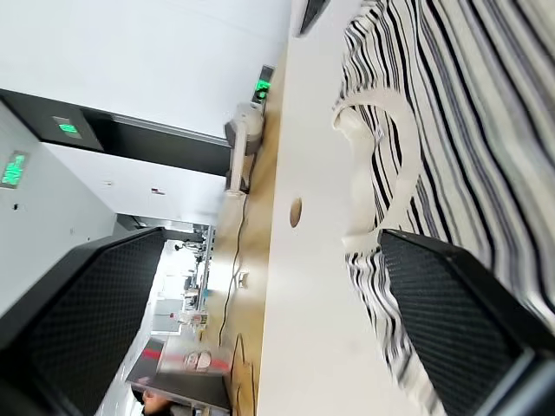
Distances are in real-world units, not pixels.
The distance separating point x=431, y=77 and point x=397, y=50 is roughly 55 millimeters.
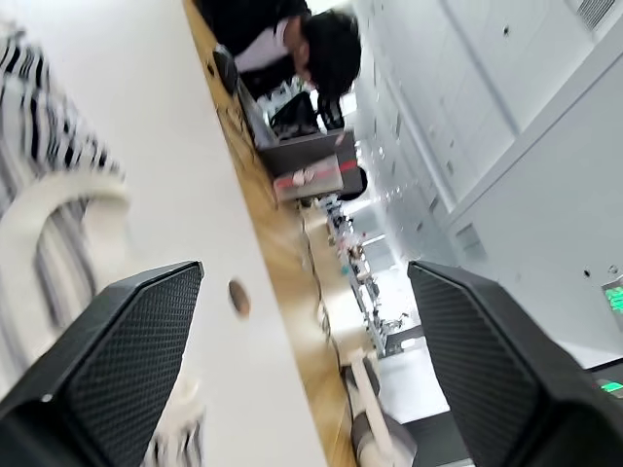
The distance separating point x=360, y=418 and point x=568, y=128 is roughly 2206 millimeters.
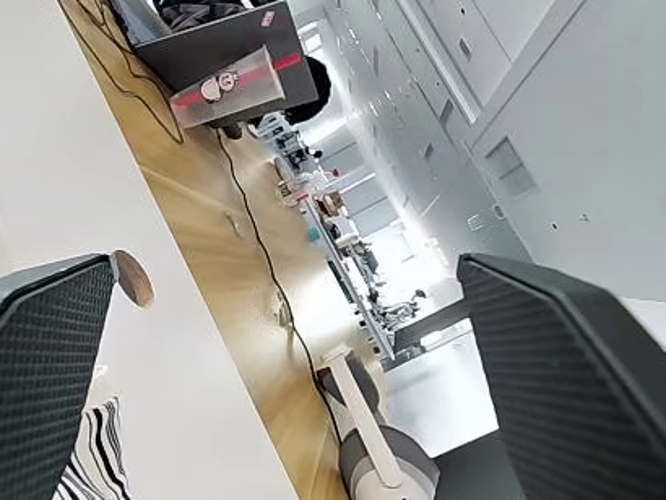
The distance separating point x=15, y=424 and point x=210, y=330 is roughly 371 millimeters.
